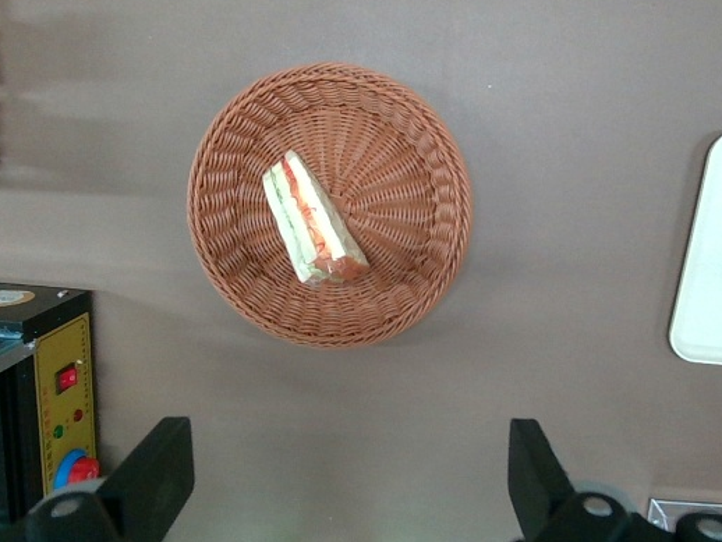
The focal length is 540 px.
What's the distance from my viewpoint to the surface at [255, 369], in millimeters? 665
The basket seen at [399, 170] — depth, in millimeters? 576
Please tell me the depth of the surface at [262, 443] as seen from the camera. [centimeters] 68.8
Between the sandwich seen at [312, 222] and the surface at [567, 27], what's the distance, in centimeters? 33.3
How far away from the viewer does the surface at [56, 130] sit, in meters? 0.617
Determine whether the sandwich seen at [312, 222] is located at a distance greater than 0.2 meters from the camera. Yes
